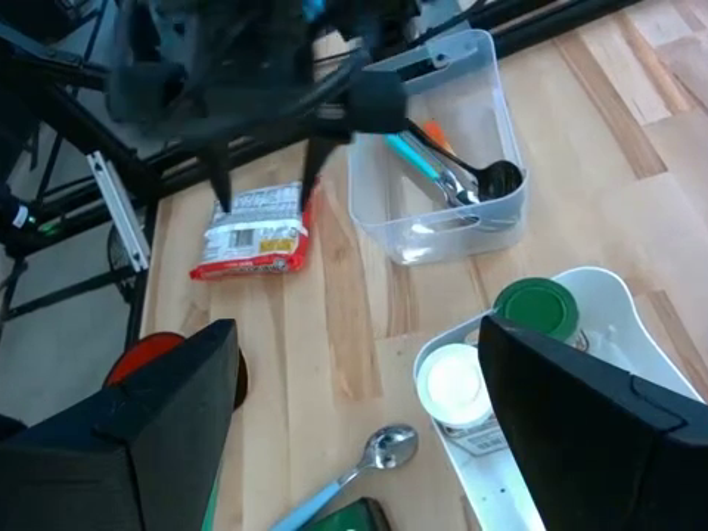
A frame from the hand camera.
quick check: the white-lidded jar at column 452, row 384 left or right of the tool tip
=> right
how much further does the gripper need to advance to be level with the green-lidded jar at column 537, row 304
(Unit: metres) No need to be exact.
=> 0.14m
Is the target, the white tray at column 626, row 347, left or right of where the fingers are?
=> right
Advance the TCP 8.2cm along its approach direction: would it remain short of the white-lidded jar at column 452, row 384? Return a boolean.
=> true
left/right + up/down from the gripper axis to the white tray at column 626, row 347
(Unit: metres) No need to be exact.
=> 0.19m right and 0.11m down
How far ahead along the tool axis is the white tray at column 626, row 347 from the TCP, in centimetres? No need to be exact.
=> 18cm
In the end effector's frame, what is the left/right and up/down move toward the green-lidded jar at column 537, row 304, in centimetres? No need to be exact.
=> 11cm right and 6cm down
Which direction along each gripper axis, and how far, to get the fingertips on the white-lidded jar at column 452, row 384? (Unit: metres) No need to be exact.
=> 0.06m right, 0.10m down and 0.12m forward
